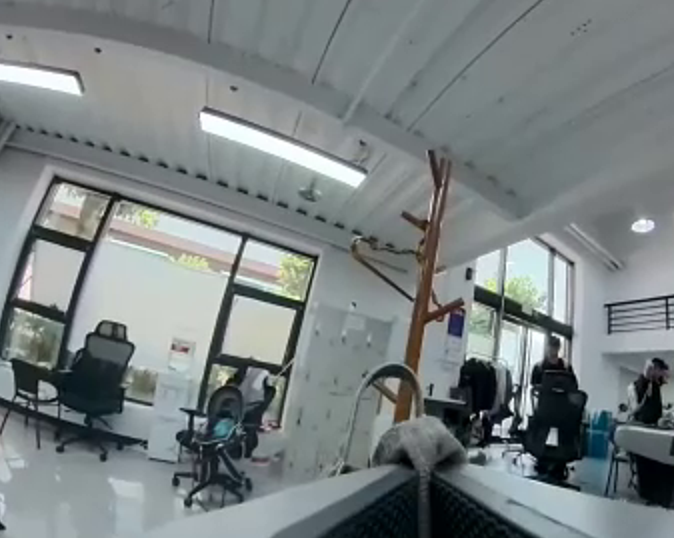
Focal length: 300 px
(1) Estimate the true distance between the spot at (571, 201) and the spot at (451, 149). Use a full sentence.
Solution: The spot at (451, 149) lies at a distance from the spot at (571, 201) of about 3 feet.
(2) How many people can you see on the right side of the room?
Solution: I can see two people on the right side of the room.
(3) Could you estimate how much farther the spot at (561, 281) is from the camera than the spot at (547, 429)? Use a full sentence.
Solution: The additional distance from the camera to the spot at (561, 281), beyond the spot at (547, 429), is 13 feet.
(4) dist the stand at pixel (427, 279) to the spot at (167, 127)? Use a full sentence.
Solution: Measured in 3D, the distance from the stand at pixel (427, 279) to the spot at (167, 127) is 10 feet.
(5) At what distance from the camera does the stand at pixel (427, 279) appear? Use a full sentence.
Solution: Seen from the camera, the stand at pixel (427, 279) lies at a depth of 2 feet.
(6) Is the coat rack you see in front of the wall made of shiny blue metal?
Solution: No, the coat rack is brown and looks like wood.
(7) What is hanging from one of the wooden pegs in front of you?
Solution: A clothes hanger
